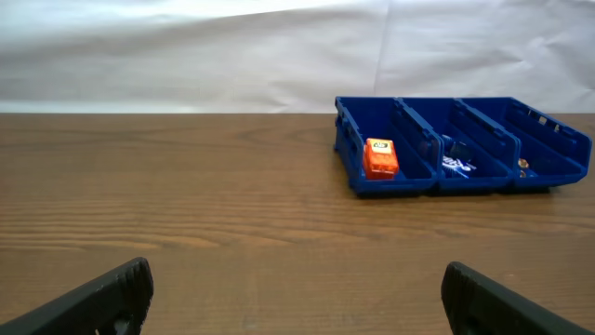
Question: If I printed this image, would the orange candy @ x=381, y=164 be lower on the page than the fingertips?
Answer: No

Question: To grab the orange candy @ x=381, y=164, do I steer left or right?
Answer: Right

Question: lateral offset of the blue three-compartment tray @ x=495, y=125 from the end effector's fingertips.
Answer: Right 24.7 cm

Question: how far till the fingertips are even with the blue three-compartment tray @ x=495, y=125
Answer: 32.3 cm

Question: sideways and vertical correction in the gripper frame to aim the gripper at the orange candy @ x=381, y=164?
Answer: Right 9.6 cm; down 9.1 cm

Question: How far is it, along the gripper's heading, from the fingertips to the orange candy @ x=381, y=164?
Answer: 27.7 cm

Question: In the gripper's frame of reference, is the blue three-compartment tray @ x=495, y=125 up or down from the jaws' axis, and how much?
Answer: Down 5.1 cm

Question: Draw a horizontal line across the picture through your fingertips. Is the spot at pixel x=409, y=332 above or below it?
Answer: Below

